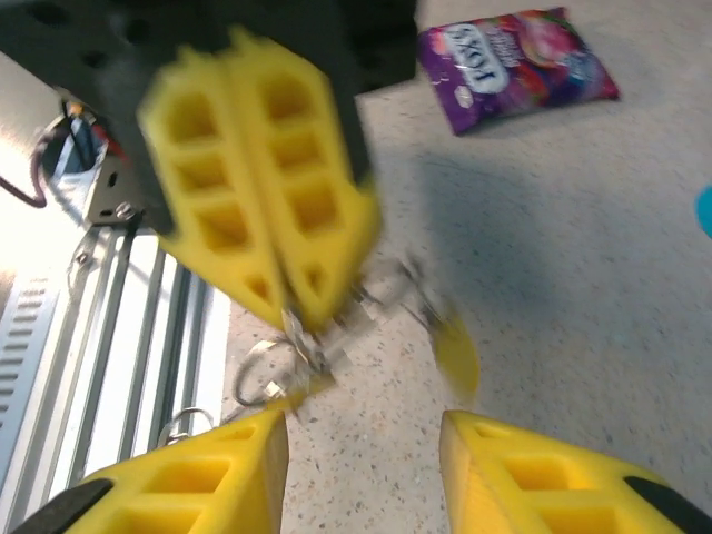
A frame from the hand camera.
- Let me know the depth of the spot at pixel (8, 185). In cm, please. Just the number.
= 29.4
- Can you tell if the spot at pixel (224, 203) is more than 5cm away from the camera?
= Yes
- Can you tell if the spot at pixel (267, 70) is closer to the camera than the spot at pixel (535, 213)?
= Yes
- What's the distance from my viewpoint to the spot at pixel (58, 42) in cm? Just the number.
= 9.8
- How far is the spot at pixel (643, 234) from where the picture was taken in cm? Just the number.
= 34.8
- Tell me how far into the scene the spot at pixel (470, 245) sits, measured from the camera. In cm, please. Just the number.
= 34.7
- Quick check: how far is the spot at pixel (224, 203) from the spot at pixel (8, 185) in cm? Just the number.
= 29.3
